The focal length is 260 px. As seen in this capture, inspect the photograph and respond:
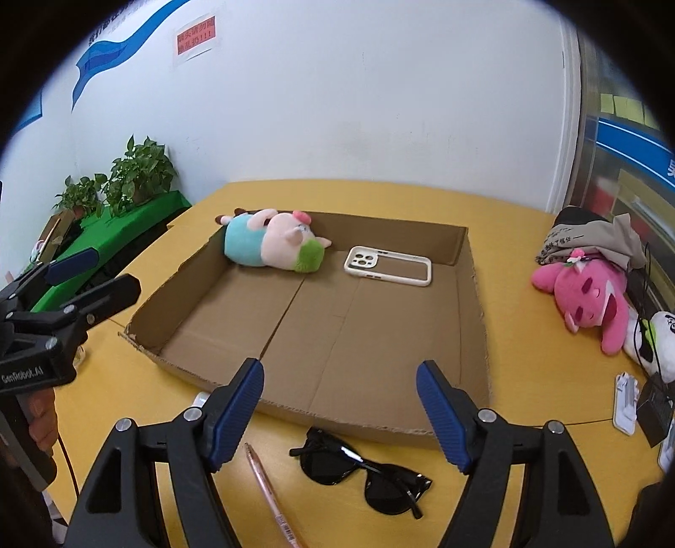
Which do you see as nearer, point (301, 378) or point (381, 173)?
point (301, 378)

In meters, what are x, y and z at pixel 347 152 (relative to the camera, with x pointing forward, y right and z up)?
(0.808, 0.028, 0.482)

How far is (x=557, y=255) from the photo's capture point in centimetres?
41.0

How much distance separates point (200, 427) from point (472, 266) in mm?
355

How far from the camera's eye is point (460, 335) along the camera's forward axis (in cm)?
33.2

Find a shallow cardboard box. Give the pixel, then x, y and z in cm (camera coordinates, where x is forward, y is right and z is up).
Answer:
(468, 274), at (33.8, 18.5, 2.4)

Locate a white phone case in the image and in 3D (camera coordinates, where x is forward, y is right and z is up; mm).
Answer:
(363,261), at (457, 41, 52)

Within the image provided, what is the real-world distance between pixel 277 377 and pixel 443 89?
2.877ft

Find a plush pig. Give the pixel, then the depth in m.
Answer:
(274, 245), 0.399 m

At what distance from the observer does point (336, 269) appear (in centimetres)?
45.3

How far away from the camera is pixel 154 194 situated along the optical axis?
3.143ft

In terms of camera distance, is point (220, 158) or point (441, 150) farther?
point (220, 158)

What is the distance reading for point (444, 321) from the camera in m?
0.352

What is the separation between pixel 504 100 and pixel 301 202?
2.465ft

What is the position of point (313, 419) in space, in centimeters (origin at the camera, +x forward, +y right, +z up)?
(20.2, -2.3, -11.0)

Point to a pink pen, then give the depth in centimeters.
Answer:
(269,493), 19.2 centimeters

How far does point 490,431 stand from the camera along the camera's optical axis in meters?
0.063

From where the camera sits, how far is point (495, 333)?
1.097 ft

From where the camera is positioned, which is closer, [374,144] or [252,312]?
[252,312]

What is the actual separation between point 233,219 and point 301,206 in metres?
0.310

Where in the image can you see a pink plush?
(590,295)

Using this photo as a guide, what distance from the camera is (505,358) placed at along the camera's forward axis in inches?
11.81

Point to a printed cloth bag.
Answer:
[590,240]
